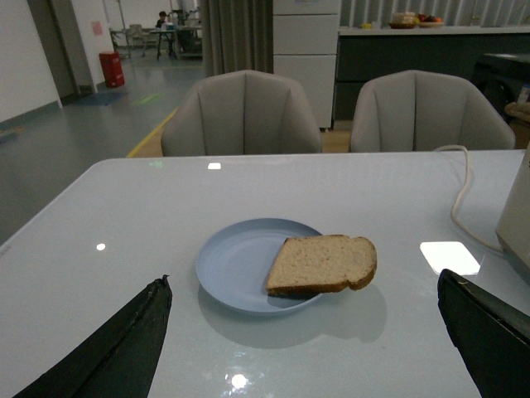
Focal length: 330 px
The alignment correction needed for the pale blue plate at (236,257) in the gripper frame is 5 centimetres left and 25 centimetres down.
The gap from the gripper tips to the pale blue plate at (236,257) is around 40 centimetres.
